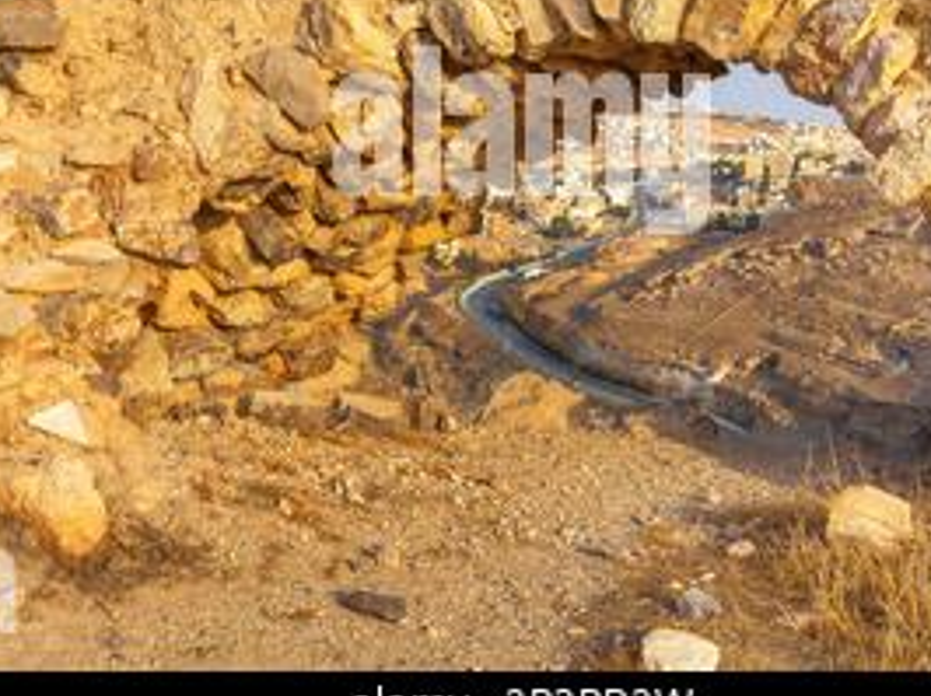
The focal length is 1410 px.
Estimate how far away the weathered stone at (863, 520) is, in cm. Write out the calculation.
Endpoints: (824, 516), (913, 516)
True size ≈ 32.9 cm
Size in the image = 913 - 824 = 89 px
Depth = focal length · true size / size in the image = 1410 · 32.9 / 89 = 521.2 cm
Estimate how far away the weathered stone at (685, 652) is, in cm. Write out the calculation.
Endpoints: (638, 651), (721, 651)
True size ≈ 25.1 cm
Size in the image = 721 - 638 = 83 px
Depth = focal length · true size / size in the image = 1410 · 25.1 / 83 = 426.4 cm
